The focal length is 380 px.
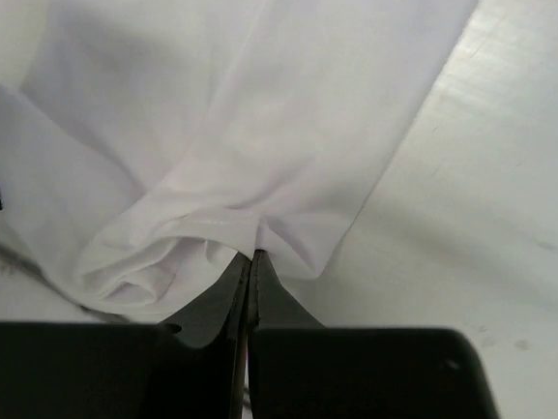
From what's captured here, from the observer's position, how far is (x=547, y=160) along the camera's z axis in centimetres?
16.8

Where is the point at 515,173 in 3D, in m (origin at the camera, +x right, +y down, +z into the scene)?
(0.107, -0.016, 0.172)

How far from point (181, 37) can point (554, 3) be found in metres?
0.167

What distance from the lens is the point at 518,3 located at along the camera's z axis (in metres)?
0.159

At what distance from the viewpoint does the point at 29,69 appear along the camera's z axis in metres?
0.223

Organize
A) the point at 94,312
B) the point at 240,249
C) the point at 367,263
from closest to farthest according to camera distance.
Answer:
the point at 240,249
the point at 367,263
the point at 94,312

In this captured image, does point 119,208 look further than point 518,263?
Yes

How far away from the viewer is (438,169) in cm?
18.0

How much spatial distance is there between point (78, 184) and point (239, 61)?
10.3 centimetres

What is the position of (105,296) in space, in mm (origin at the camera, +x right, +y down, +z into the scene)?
(-96, 48, 206)

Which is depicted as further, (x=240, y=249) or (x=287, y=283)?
(x=287, y=283)

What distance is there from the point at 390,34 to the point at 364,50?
0.013 metres

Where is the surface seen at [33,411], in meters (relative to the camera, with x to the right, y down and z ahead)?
(-0.019, 0.016, 0.028)

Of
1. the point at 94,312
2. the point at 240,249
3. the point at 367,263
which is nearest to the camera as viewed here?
the point at 240,249

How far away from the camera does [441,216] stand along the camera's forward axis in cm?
18.4

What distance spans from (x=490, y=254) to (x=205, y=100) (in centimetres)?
16.2

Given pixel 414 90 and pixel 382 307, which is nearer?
pixel 414 90

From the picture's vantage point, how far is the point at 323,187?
19.0 centimetres

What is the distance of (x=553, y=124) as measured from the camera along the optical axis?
16.5 centimetres

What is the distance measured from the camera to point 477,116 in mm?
171

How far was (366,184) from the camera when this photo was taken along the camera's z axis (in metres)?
0.189

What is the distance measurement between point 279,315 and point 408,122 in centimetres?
13.0

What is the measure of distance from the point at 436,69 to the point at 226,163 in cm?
10.8
